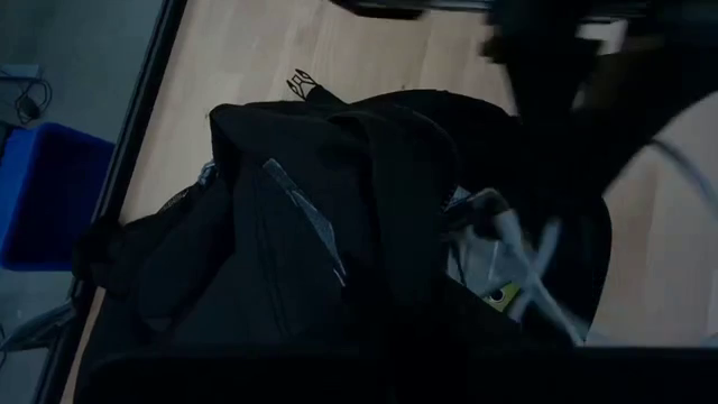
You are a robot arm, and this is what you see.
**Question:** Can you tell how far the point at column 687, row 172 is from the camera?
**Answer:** ~0.296 metres

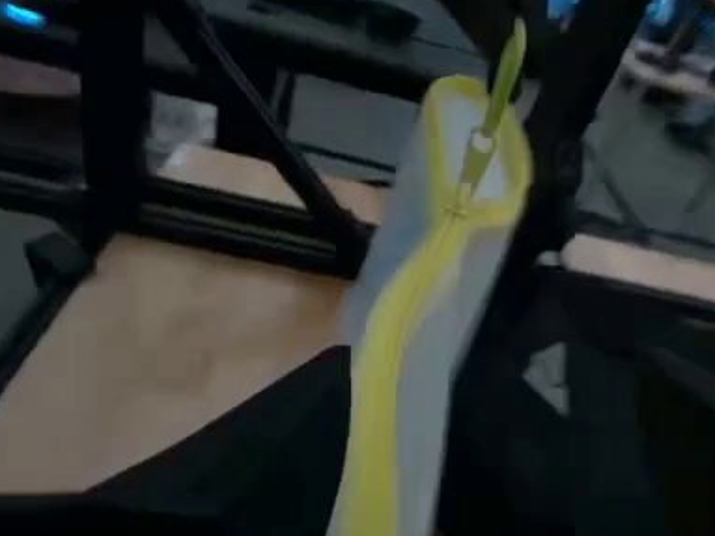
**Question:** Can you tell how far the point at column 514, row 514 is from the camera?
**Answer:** ~0.357 metres

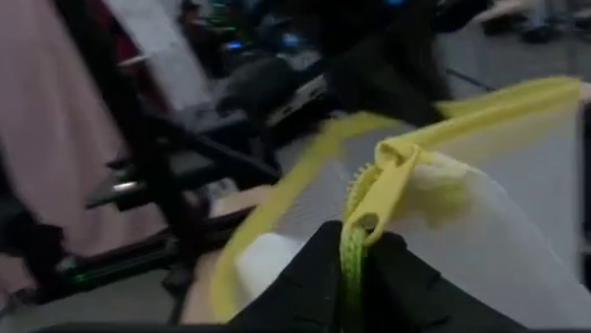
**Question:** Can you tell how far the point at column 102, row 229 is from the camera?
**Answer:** ~2.277 metres

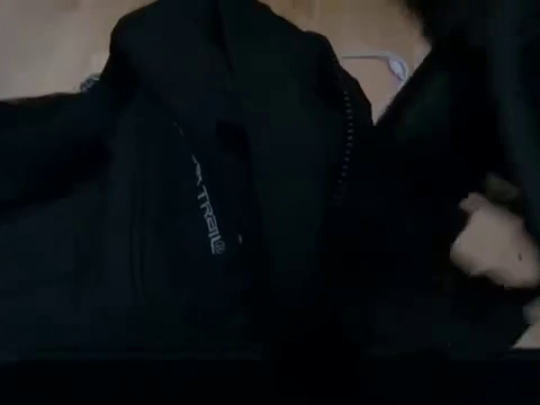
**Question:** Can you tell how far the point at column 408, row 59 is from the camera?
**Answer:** ~0.454 metres

